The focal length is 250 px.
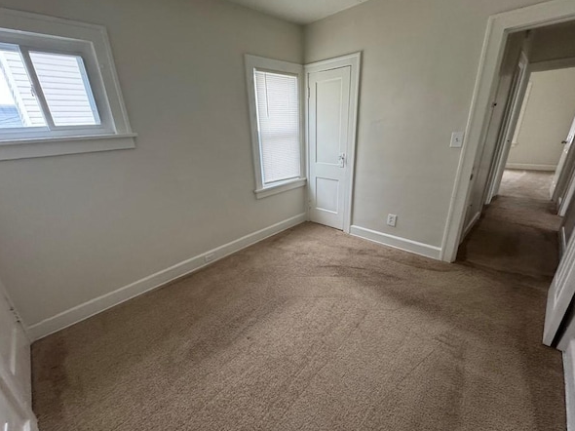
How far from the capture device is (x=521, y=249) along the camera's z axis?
2.78 meters

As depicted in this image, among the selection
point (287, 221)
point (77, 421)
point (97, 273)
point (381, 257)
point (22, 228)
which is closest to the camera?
point (77, 421)

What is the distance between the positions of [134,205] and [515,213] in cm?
508

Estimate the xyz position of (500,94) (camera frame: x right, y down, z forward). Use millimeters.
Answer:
(2276, -1296, 2698)

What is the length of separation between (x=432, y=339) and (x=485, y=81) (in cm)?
203

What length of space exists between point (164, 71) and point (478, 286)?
322 cm

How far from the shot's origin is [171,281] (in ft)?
7.90

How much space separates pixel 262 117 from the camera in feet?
9.38

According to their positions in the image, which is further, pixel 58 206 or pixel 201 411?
pixel 58 206

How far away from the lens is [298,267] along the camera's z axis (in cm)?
257

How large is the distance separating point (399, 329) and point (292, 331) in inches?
29.9

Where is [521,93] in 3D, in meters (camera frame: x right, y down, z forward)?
(3.73, -1.94, 4.02)

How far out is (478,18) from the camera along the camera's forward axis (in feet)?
6.42

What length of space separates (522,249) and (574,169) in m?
1.93

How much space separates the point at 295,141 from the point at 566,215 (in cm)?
356

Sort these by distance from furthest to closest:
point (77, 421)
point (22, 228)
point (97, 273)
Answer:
point (97, 273)
point (22, 228)
point (77, 421)

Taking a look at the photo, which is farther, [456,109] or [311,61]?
[311,61]

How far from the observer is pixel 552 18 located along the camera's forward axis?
1711 millimetres

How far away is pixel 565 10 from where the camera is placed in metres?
1.65

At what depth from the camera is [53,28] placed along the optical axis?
5.05 feet

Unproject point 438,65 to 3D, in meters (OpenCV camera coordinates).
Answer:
(1.32, -1.31, 2.21)

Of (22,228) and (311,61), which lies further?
(311,61)

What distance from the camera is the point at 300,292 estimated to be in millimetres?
2204
